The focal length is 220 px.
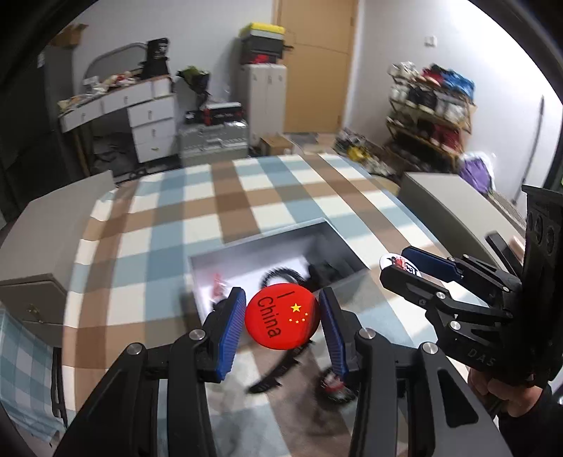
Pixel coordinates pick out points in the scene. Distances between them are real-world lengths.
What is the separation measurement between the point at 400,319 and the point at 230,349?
0.830 ft

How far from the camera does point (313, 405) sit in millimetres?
171

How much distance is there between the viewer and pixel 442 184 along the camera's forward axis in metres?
0.47

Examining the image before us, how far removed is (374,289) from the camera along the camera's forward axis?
0.28 m

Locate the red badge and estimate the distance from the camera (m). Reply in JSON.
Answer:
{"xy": [281, 317], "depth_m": 0.109}

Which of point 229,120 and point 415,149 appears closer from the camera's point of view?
point 229,120

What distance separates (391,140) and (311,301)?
1832 millimetres

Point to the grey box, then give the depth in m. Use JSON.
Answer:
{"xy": [337, 243], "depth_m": 0.270}

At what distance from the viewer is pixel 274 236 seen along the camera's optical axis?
0.861ft

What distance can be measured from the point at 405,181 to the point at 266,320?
1.754ft

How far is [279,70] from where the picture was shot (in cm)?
118.8

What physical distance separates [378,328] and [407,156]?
1.53 metres

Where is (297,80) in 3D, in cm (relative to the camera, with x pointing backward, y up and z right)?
(-170.0, 156.6, 15.4)

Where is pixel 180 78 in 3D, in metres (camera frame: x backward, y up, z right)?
(-1.275, 1.343, -0.842)

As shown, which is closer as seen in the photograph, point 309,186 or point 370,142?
point 309,186

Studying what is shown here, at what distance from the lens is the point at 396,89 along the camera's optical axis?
1132 mm

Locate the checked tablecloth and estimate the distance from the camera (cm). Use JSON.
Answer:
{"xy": [246, 197], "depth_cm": 42.3}

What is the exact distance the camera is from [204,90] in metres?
1.36

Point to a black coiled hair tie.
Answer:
[281, 271]

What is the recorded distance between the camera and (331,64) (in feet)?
5.38
